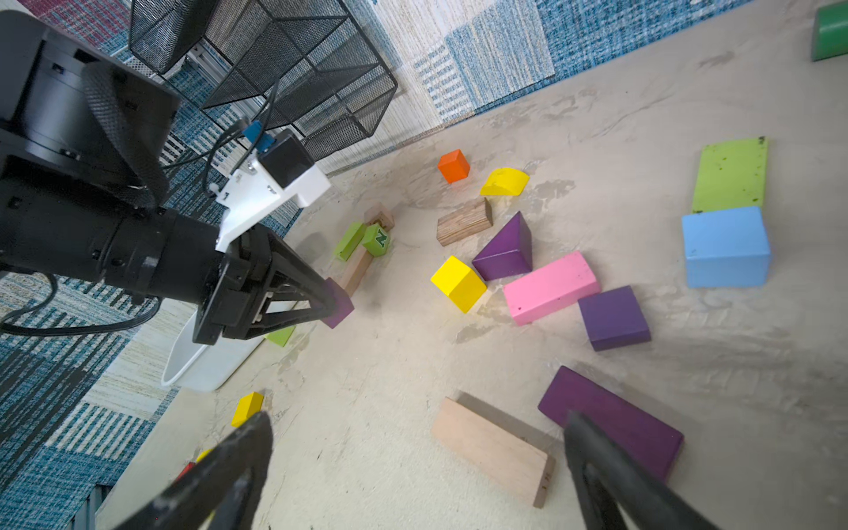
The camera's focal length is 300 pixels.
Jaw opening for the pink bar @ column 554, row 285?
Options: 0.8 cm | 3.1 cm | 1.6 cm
3.1 cm
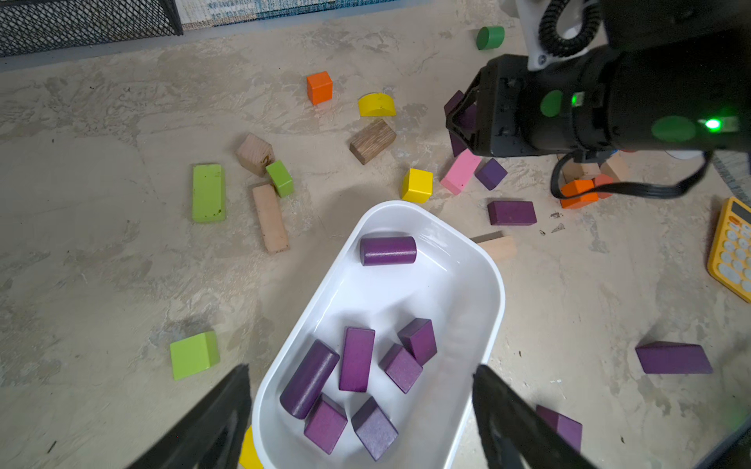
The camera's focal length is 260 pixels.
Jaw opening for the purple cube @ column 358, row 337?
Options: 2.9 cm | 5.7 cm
2.9 cm
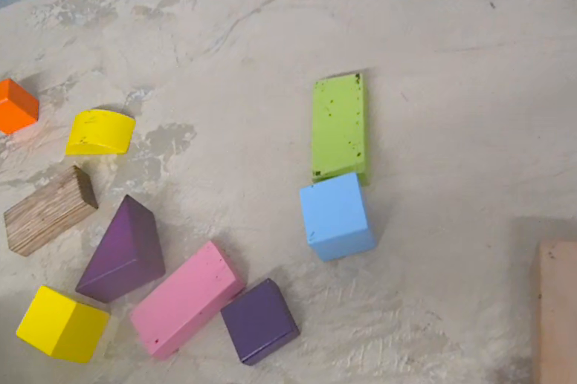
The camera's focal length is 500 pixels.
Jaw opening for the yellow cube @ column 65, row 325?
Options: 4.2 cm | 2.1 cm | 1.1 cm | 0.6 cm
4.2 cm
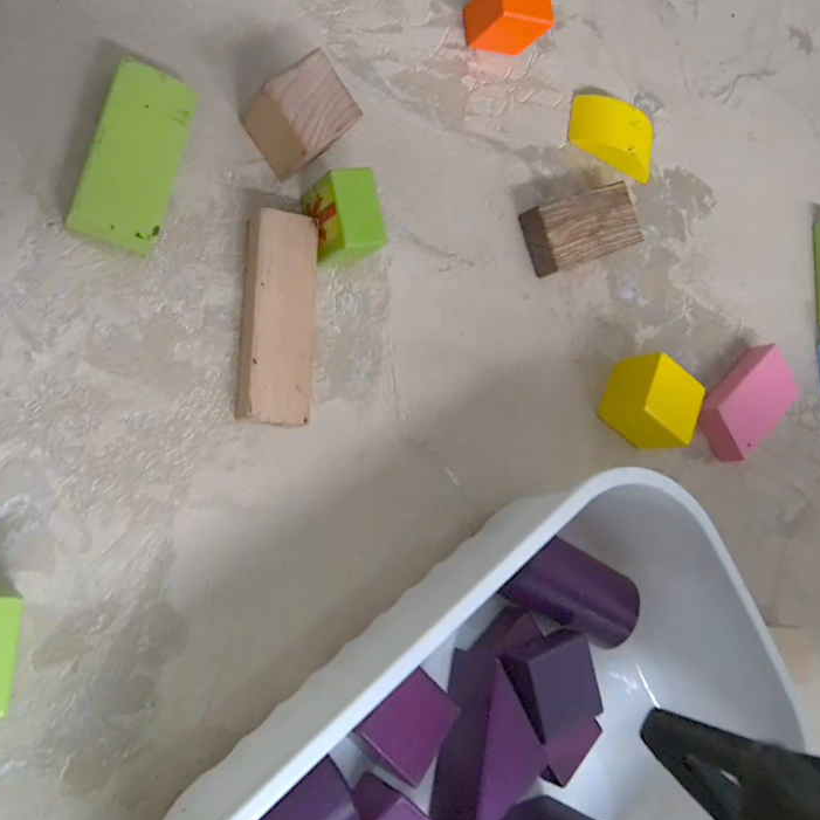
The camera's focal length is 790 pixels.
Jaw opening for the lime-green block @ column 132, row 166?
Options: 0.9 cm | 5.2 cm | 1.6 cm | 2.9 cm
2.9 cm
